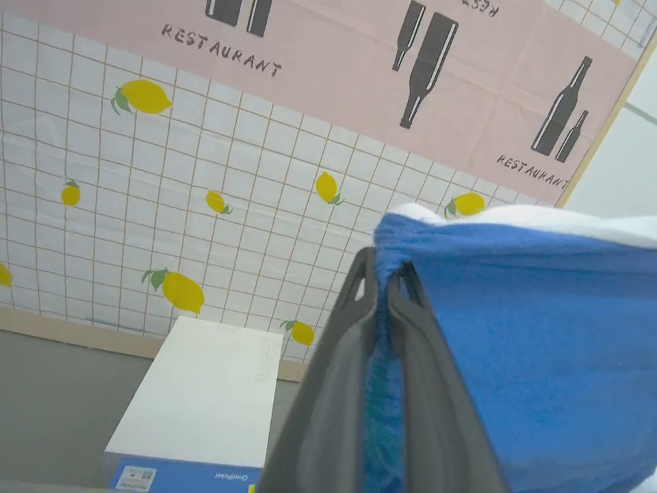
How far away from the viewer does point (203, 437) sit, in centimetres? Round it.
Looks like 53cm.
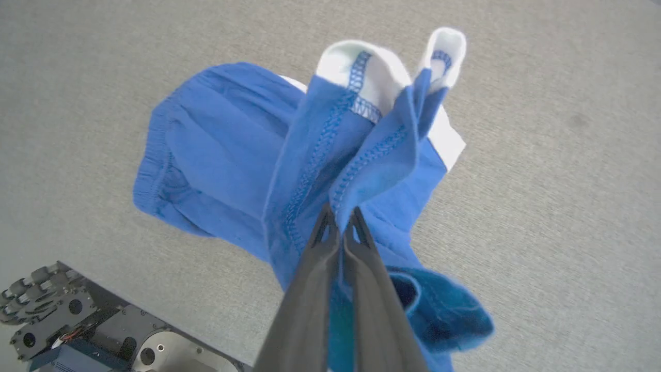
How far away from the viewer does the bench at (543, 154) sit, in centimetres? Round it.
Looks like 20cm.
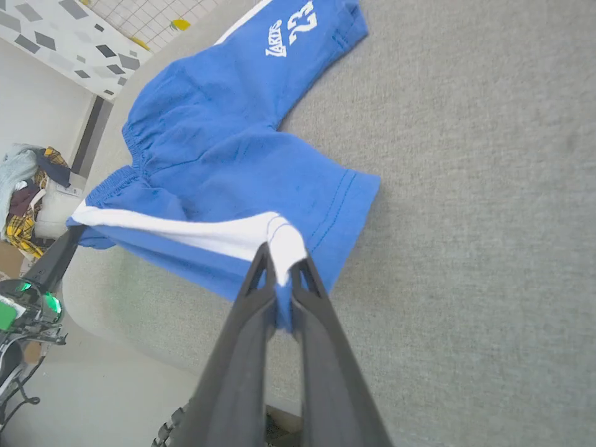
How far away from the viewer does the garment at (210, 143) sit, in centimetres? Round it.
Looks like 28cm.
